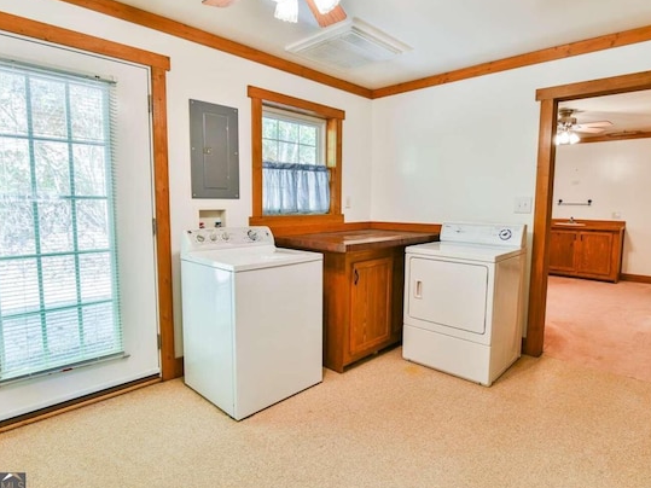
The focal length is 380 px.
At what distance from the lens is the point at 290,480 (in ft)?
5.61

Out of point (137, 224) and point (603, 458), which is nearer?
point (603, 458)

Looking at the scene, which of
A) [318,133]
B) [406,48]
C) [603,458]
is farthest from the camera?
[318,133]

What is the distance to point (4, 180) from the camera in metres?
2.00

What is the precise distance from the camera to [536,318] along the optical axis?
3011 millimetres

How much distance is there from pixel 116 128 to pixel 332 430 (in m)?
2.19

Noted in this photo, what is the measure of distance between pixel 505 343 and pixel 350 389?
118 centimetres

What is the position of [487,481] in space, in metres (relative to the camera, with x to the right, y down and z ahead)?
(0.73, 1.06, 1.68)

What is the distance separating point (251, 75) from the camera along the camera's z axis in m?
2.96

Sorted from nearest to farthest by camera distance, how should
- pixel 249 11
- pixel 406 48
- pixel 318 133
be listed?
pixel 249 11 < pixel 406 48 < pixel 318 133

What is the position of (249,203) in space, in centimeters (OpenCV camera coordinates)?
(-60, -32, 301)

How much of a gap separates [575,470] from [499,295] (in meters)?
1.08

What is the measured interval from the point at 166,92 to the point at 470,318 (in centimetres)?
255

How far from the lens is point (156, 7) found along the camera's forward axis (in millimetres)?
2352

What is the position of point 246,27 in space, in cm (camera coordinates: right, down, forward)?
(-54, -148, 259)

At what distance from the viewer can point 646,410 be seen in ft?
7.33

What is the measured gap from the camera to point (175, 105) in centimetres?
257

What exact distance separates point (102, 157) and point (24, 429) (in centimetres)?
156

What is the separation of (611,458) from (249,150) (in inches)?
115

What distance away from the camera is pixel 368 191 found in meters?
4.10

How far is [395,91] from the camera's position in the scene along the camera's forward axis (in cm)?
379

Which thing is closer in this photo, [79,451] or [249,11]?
[79,451]

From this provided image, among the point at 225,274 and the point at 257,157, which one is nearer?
the point at 225,274
